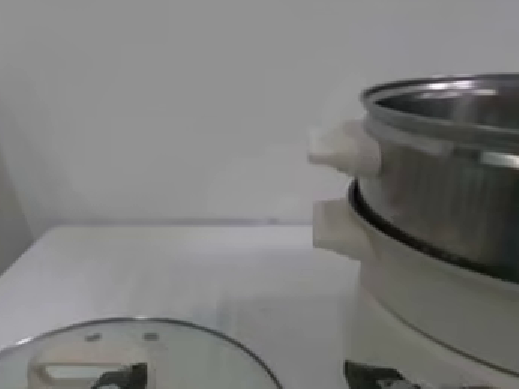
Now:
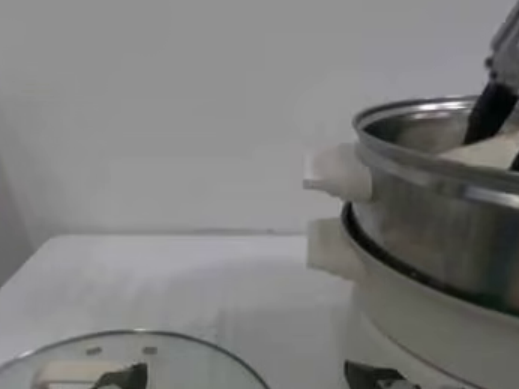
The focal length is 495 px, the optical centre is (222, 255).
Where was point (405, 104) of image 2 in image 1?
[414, 82]
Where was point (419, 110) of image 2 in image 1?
[428, 89]
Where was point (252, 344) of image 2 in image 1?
[256, 331]
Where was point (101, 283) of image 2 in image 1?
[102, 271]
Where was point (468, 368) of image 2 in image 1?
[482, 346]
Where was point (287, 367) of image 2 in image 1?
[292, 353]
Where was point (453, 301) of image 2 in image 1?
[467, 274]
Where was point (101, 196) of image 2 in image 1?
[102, 185]
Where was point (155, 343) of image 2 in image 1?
[157, 330]
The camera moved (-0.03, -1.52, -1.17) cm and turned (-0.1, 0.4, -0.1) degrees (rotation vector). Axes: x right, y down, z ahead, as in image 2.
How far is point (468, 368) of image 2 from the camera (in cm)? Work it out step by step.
Same point in image 1: (482, 346)
Lens distortion: small
Corrected for the turn = (482, 346) rotated by (0.1, -0.4, 0.1) degrees = (477, 345)
Shift in y = 345 - 368 = -23 px
Pixels from centre = 345 - 255 = 90 px
Depth = (focal length × move down - pixels from centre × move ahead) / shift = (495 × (-1.52) - 90 × (-1.17)) / (-23) = (-752.4 - (-105.3)) / (-23) = -647.1 / (-23) = 28.1 cm
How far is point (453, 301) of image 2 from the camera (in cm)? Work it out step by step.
Same point in image 1: (467, 274)
Lens distortion: small
Corrected for the turn = (467, 274) rotated by (0.1, -0.4, 0.1) degrees = (463, 273)
Shift in y = 273 - 301 = -28 px
Pixels from centre = 273 - 255 = 18 px
Depth = (focal length × move down - pixels from centre × move ahead) / shift = (495 × (-1.52) - 18 × (-1.17)) / (-28) = (-752.4 - (-21.06)) / (-28) = -731.34 / (-28) = 26.1 cm
